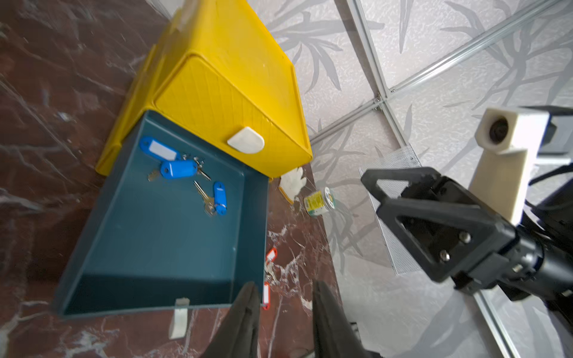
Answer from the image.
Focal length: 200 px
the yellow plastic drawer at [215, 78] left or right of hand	left
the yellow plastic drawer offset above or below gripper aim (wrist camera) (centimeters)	8.1 up
